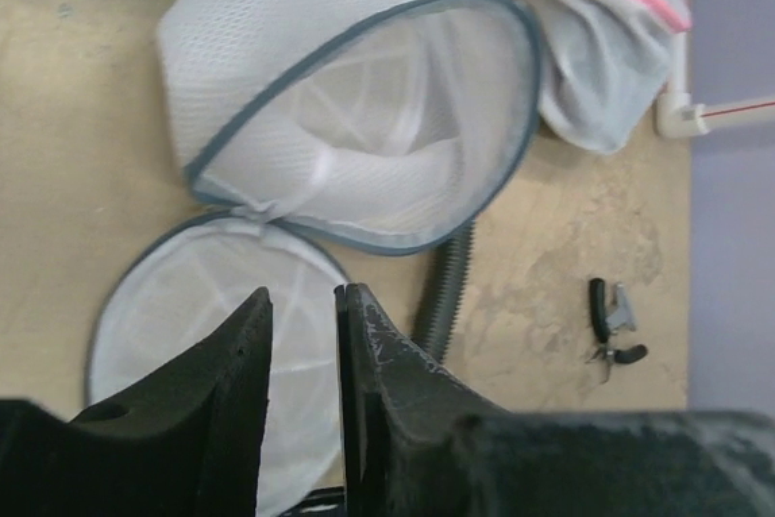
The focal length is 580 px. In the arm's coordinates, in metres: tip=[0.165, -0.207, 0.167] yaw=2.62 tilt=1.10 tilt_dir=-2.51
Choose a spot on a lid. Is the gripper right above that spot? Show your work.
Lid: pixel (222, 257)
Spot straight below the gripper: (113, 283)
Error right in the picture ≈ 0.056 m
Error up in the picture ≈ 0.014 m
Picture right, in the arm's axes = (cos(yaw), sin(yaw)) = (cos(2.62), sin(2.62)) = (-0.867, 0.498)
Picture up, in the arm's axes = (-sin(yaw), cos(yaw)) = (-0.498, -0.867)
Move = error right * picture right + error up * picture up = 0.056 * (-0.867, 0.498) + 0.014 * (-0.498, -0.867) = (-0.056, 0.016) m
Goal = tip + move = (0.165, -0.207) + (-0.056, 0.016) = (0.109, -0.191) m
Distance to move = sqrt((-0.056)^2 + 0.016^2) = 0.058 m
Lined up (within 0.02 m)? 0.058 >= 0.02, so no
